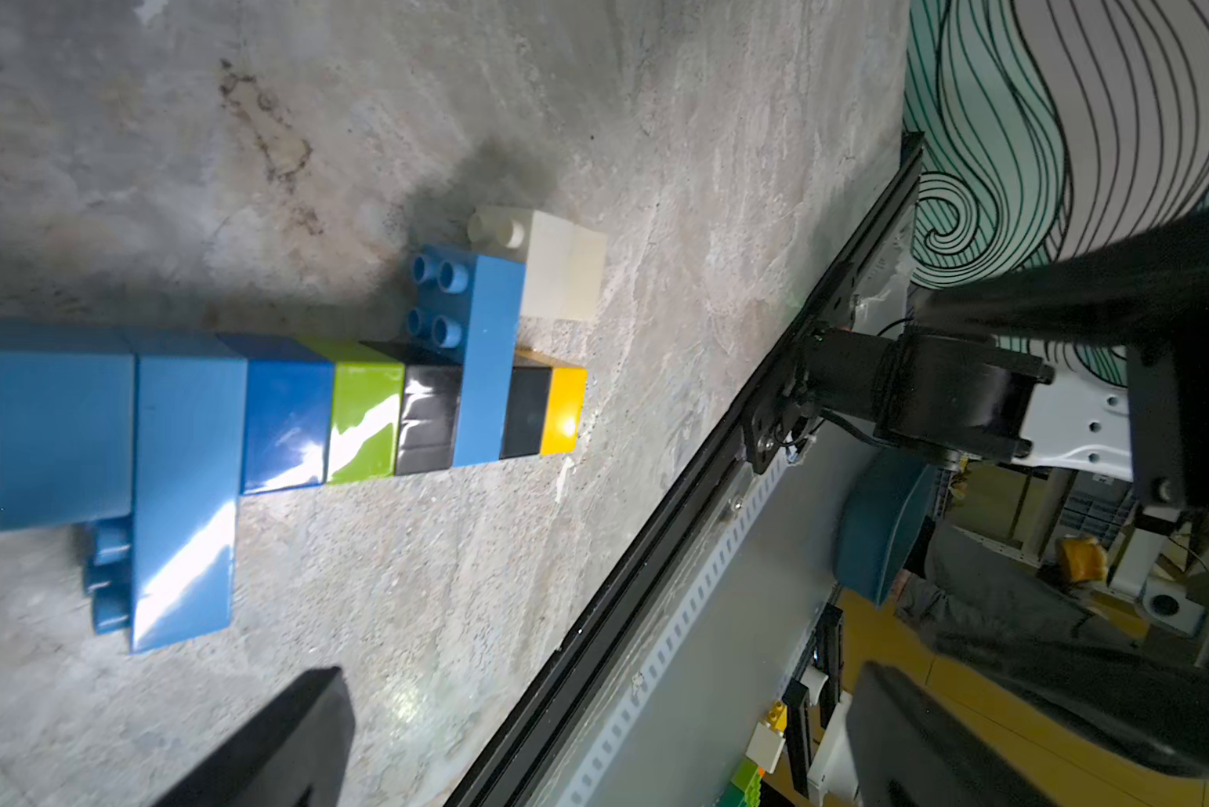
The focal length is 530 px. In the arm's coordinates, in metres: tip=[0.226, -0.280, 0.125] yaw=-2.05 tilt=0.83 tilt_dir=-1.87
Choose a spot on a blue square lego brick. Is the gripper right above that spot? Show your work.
Blue square lego brick: pixel (60, 372)
Where the gripper would land: (332, 471)
Error right in the image ≈ -0.053 m
Error up in the image ≈ 0.050 m
Image right, in the arm's axes = (cos(yaw), sin(yaw)) = (cos(-2.05), sin(-2.05)) = (-0.461, -0.887)
Image up, in the arm's axes = (-sin(yaw), cos(yaw)) = (0.887, -0.461)
Move = error right × image right + error up × image up = -0.053 × (-0.461, -0.887) + 0.050 × (0.887, -0.461) = (0.069, 0.024) m
Goal = tip + move = (0.226, -0.280) + (0.069, 0.024) = (0.295, -0.256) m
Length of the move = √(0.069² + 0.024²) = 0.073 m
Lined up (within 0.02 m)? 0.073 ≥ 0.02, so no
